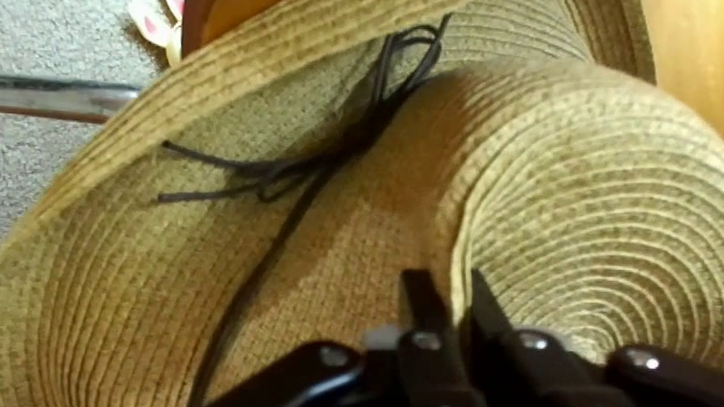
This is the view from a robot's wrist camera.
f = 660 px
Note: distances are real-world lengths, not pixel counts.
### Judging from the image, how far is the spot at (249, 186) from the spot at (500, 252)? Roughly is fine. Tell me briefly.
Roughly 3 inches in a straight line.

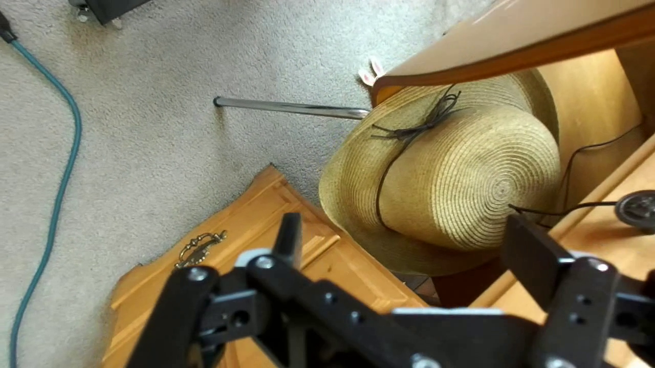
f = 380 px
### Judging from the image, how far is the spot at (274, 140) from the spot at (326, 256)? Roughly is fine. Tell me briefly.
Roughly 17 inches in a straight line.

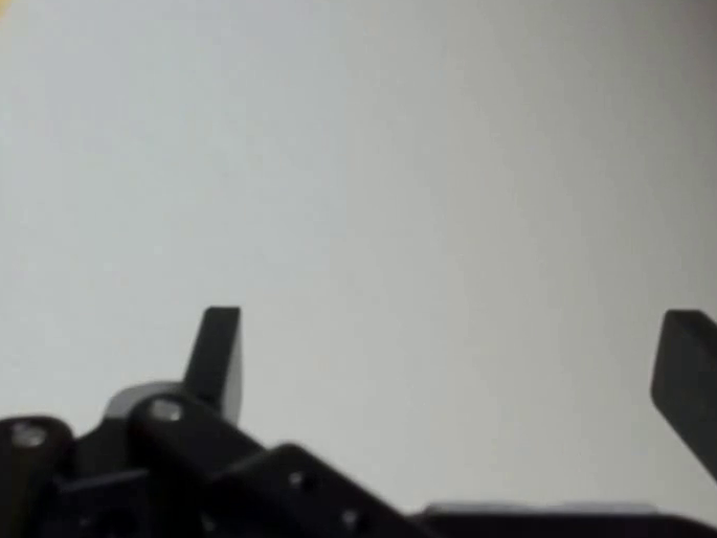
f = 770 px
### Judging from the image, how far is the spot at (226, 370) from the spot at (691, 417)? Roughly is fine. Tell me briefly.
Roughly 4 inches in a straight line.

